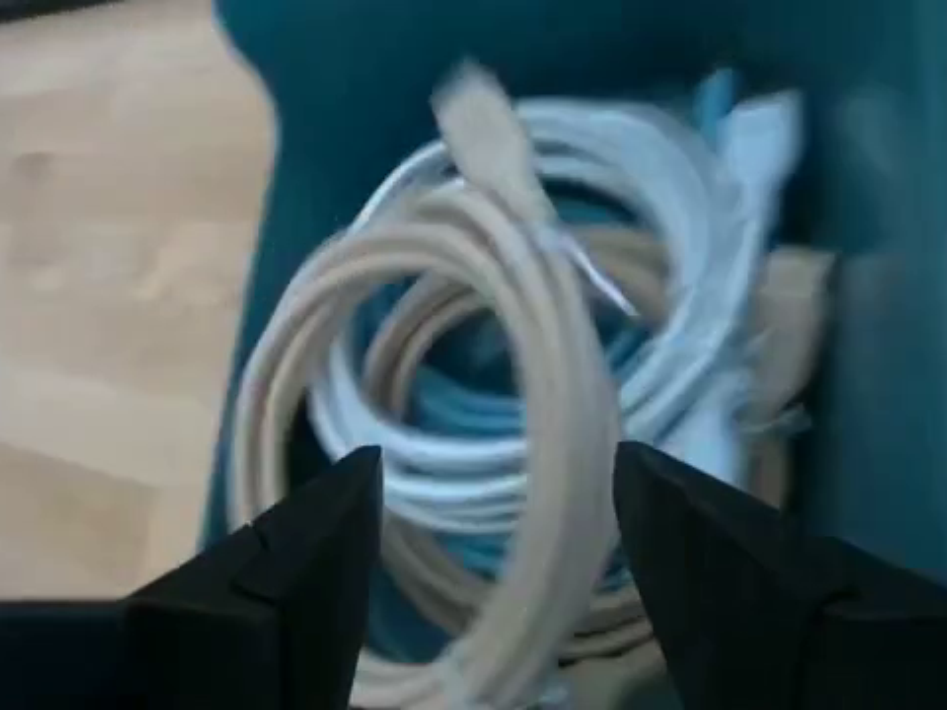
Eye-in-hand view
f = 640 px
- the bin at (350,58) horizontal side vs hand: Left.
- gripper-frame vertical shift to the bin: Up by 77 millimetres.
